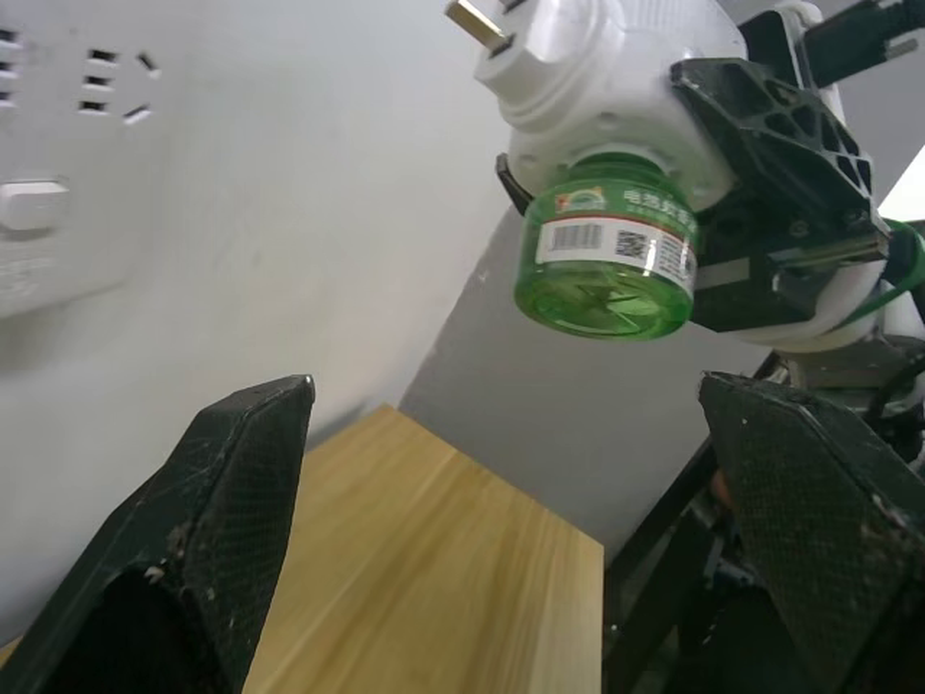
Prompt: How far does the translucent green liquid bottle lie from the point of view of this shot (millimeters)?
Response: I'd estimate 117 mm.

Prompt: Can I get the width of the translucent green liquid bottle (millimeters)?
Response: About 37 mm across.

